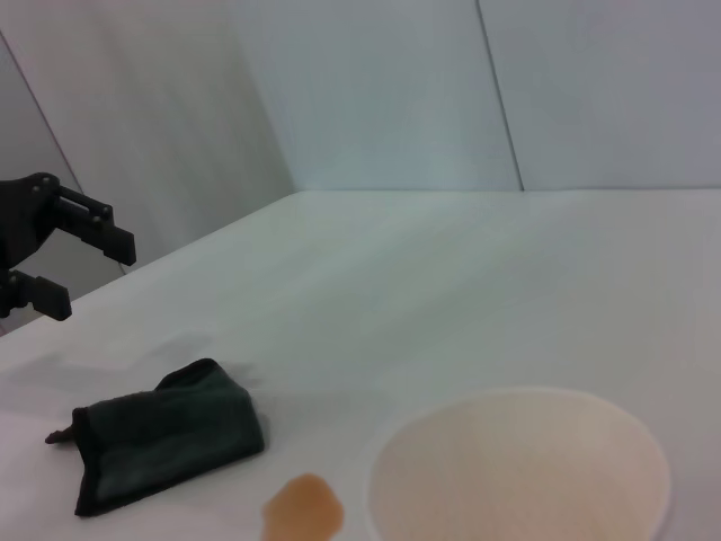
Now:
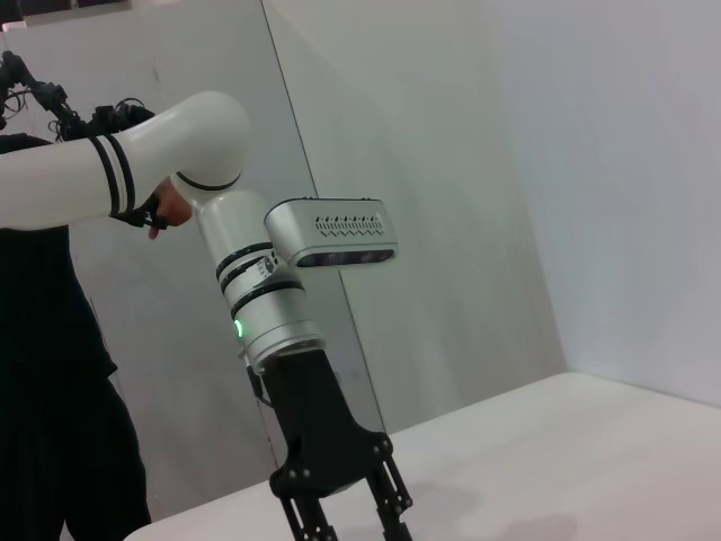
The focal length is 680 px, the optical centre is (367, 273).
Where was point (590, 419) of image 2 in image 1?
[314, 223]
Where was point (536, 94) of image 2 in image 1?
out of view
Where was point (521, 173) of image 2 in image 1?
out of view
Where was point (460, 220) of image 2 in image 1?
[176, 65]
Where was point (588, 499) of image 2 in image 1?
[308, 281]
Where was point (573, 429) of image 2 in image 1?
[299, 234]
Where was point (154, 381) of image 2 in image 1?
out of view
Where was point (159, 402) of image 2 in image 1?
out of view
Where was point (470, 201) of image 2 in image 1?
[182, 40]
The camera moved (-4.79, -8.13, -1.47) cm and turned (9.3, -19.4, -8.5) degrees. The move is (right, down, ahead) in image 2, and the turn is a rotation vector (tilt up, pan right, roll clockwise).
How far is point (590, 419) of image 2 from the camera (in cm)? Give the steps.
Same point in image 1: (314, 223)
Lens distortion: small
Corrected for the turn = (314, 223) rotated by (-9.3, 19.4, 8.5) degrees = (548, 345)
Disparity in y = 345 - 419 = -74 px
Pixels from centre = 345 - 273 = 72 px
Depth = (focal length * move down - pixels from centre * move ahead) / disparity = (680 * (-8.13) - 72 * (-1.47)) / (-74) = (-5528.4 - (-105.84)) / (-74) = -5422.56 / (-74) = 73.3 cm
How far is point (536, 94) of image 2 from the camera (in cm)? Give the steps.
Same point in image 1: out of view, so can't triangulate
Depth by eye ~ 83.2 cm
